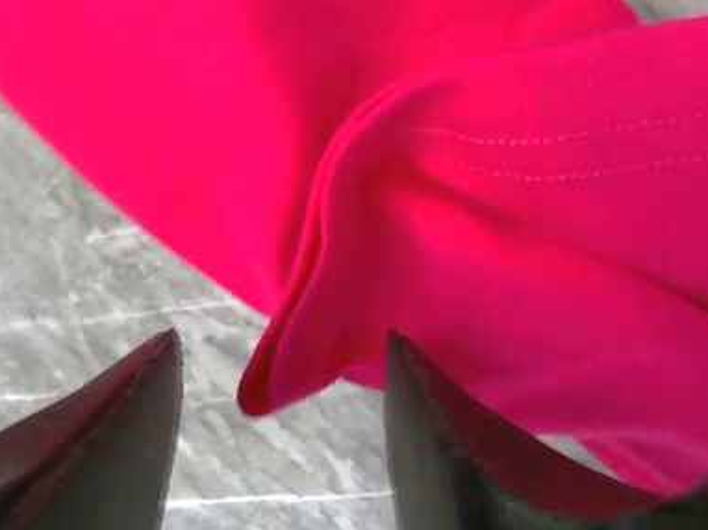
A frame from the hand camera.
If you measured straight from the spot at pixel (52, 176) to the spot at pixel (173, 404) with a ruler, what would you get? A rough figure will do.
The straight-line distance between the spot at pixel (52, 176) and the spot at pixel (173, 404) is 127 mm.
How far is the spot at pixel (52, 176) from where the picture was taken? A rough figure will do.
Along the camera's viewing axis, the spot at pixel (52, 176) is 233 mm out.
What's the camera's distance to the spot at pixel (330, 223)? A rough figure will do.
Looking through the camera, the spot at pixel (330, 223) is about 136 mm away.
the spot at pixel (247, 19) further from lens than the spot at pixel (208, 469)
no
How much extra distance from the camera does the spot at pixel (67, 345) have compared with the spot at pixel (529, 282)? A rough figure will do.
Compared with the spot at pixel (529, 282), the spot at pixel (67, 345) is farther from the lens by 118 mm.
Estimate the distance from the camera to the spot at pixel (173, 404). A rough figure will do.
The spot at pixel (173, 404) has a depth from the camera of 139 mm.
